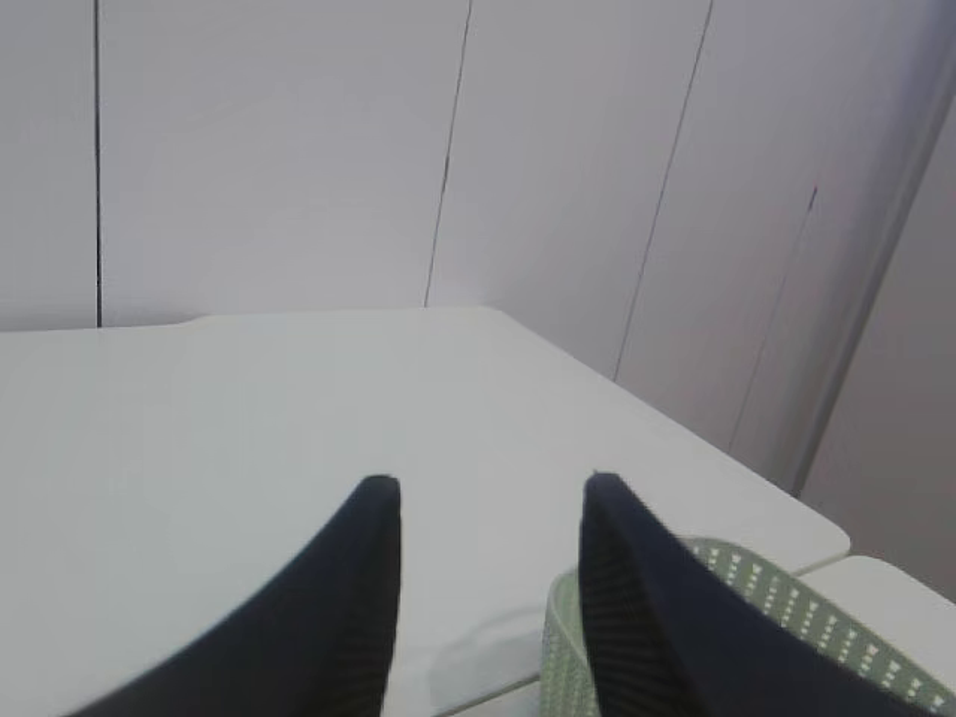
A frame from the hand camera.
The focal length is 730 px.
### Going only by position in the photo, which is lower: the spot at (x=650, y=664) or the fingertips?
In the photo, the spot at (x=650, y=664) appears lower than the fingertips.

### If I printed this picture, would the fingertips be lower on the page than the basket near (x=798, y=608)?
No.

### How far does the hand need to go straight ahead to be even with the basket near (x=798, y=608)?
22.3 centimeters more.

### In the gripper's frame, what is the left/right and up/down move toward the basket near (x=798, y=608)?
Shift 17.0 centimeters to the right and 21.1 centimeters down.

